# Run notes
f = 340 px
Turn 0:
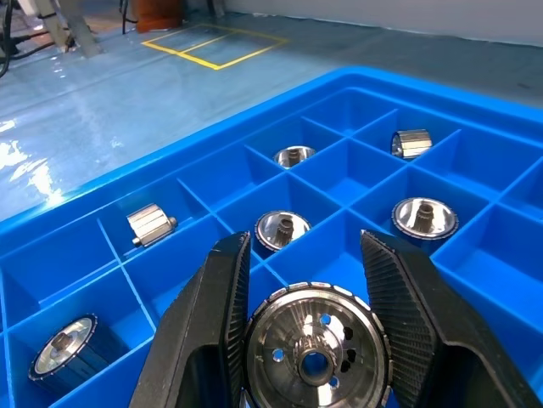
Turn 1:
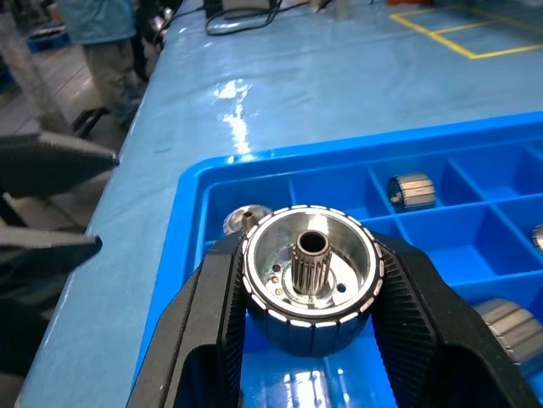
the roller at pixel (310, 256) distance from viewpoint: 76mm.
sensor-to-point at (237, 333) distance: 71mm.
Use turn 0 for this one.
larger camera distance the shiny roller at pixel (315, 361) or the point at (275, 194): The point at (275, 194).
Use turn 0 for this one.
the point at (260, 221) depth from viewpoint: 202mm.
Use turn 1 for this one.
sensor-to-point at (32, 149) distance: 131mm.
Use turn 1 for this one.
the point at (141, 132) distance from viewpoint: 440mm.
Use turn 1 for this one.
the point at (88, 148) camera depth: 139mm.
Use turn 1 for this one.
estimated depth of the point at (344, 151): 219mm.
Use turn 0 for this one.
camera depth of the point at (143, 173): 217mm.
